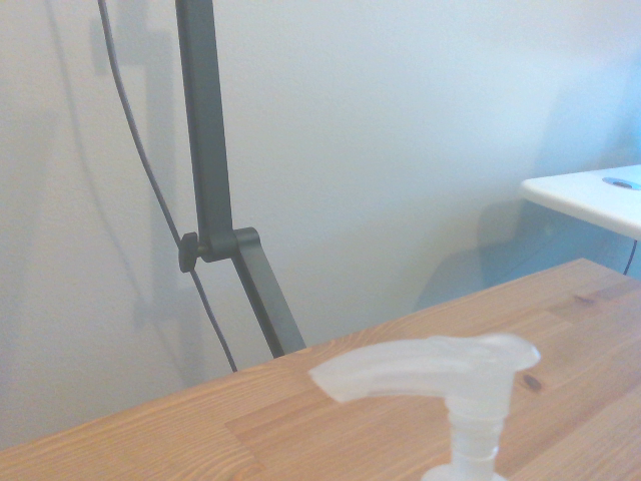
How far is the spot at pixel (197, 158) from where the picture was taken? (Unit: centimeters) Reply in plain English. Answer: The camera sees the spot at pixel (197, 158) at a depth of 50.8 centimetres.
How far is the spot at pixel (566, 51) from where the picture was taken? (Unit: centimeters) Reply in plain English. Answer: The camera sees the spot at pixel (566, 51) at a depth of 106.8 centimetres.
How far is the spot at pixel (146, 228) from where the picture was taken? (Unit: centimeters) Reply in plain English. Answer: The camera sees the spot at pixel (146, 228) at a depth of 66.5 centimetres.
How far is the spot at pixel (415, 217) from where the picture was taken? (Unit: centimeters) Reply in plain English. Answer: The camera sees the spot at pixel (415, 217) at a depth of 96.2 centimetres.
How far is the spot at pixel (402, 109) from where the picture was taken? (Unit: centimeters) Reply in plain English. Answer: The camera sees the spot at pixel (402, 109) at a depth of 85.8 centimetres.
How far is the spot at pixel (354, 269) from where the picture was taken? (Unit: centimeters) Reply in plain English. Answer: The camera sees the spot at pixel (354, 269) at a depth of 91.1 centimetres.
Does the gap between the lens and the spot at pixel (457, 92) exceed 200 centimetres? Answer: no
